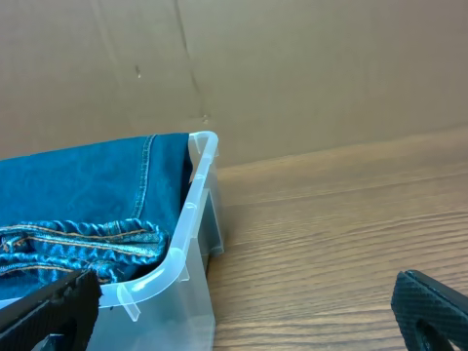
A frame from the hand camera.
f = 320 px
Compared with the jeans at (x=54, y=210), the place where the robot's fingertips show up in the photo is lower.
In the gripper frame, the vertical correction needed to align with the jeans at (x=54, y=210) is 9.7 cm down.
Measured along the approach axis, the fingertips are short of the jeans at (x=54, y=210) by 20.6 cm.
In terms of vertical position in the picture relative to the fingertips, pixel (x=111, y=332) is further down.
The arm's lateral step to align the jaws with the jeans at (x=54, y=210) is 19.9 cm to the left.
